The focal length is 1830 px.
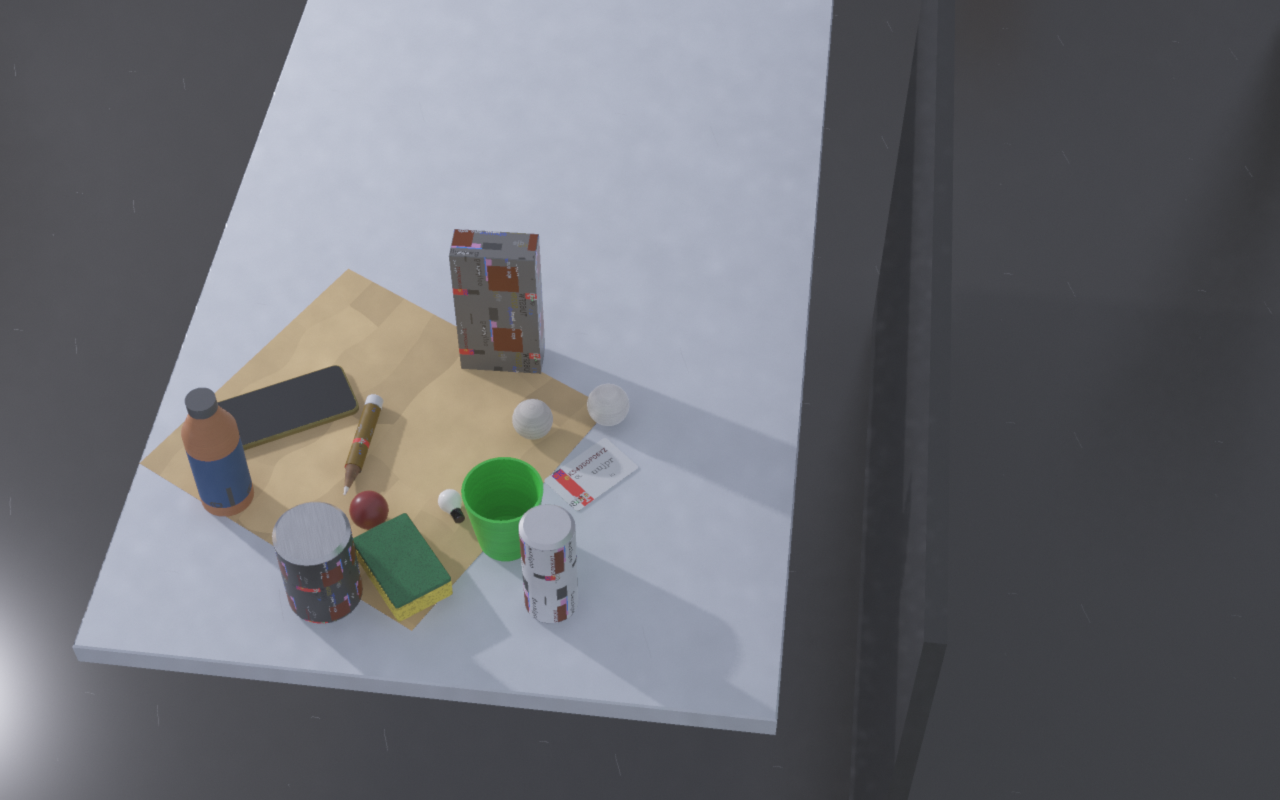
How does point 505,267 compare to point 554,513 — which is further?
point 505,267

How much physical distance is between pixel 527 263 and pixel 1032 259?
1.366 meters

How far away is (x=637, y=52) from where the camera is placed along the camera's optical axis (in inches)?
92.15

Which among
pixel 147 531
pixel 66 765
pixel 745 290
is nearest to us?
pixel 147 531

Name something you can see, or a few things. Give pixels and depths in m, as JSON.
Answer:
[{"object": "ball", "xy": [608, 404], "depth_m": 1.921}, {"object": "card", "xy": [591, 474], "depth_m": 1.912}]

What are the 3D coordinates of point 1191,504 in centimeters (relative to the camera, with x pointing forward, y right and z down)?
(268.5, 80.9, 15.3)

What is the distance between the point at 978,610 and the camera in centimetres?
256.7

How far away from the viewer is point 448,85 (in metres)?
2.299

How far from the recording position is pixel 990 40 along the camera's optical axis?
334.6 cm

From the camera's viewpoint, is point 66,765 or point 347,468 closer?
point 347,468

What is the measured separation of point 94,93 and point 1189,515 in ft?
6.526

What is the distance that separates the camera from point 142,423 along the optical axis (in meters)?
2.772

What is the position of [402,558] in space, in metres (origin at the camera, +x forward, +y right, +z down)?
(1.809, -0.235, 0.157)

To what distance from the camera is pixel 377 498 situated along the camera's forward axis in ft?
6.058

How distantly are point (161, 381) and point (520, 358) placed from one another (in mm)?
1040

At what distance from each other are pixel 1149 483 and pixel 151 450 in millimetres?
1490

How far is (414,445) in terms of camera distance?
76.23 inches

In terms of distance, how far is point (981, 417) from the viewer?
2.787 m
